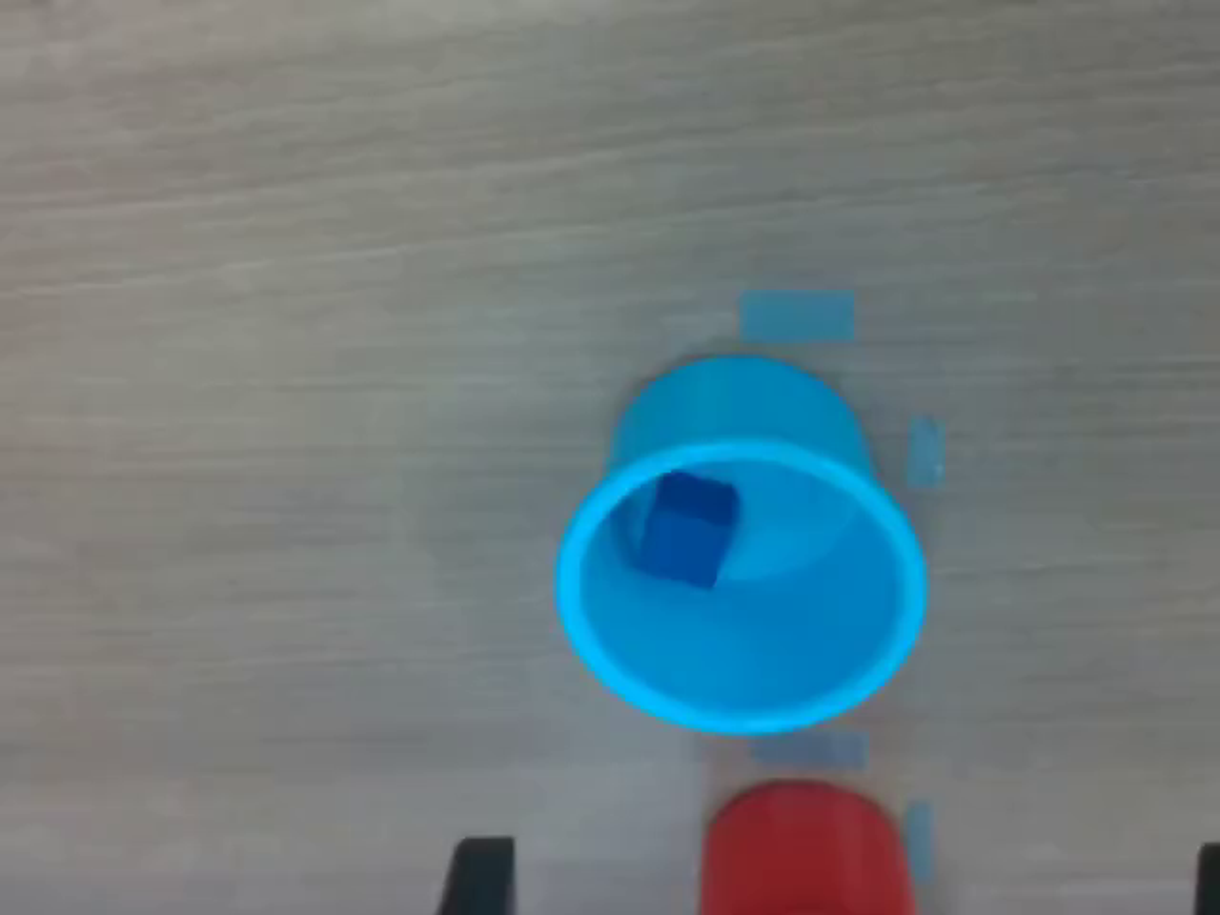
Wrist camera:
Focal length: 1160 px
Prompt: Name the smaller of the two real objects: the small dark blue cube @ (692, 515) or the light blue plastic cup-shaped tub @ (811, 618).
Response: the small dark blue cube

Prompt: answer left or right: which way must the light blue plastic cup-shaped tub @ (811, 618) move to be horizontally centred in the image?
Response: left

